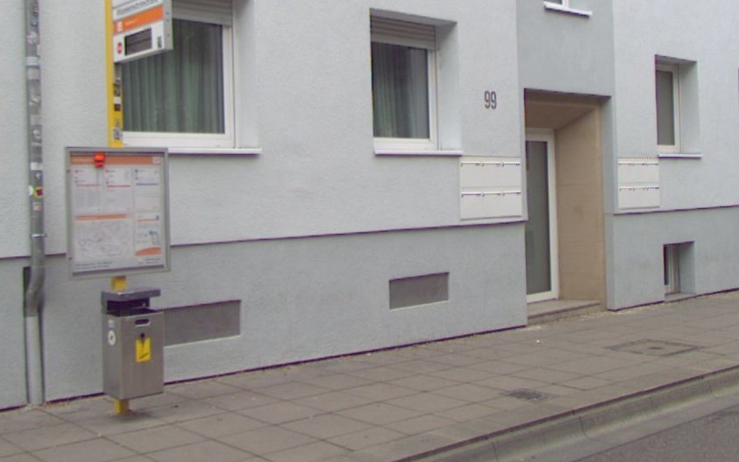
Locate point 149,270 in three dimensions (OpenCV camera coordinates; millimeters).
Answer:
(-1610, 274, 6198)

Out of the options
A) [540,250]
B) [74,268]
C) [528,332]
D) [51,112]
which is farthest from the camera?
[540,250]

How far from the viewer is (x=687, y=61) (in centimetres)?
1360

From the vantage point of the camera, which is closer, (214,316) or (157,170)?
(157,170)

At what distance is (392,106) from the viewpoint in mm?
9835

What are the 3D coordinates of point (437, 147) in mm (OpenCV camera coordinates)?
(768, -905, 9761)

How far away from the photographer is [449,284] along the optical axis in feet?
31.3

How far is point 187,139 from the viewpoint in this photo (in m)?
7.46

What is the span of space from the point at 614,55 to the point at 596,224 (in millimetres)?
2187

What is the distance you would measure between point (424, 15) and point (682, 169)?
5679mm

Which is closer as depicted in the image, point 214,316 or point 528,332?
point 214,316

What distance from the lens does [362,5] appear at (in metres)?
8.46

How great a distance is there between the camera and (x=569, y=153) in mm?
11908

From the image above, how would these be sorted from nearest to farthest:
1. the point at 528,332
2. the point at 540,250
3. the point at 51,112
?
the point at 51,112 < the point at 528,332 < the point at 540,250

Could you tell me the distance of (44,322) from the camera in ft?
20.8

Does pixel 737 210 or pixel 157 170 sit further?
pixel 737 210

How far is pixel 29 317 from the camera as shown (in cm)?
620

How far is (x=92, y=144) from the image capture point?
6.49 m

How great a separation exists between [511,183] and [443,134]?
1.04 meters

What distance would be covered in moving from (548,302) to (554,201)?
1.35m

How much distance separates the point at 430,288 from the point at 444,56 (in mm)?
2499

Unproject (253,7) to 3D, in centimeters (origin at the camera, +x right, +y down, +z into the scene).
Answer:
(-105, -194, 761)

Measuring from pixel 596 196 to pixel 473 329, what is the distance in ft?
10.6
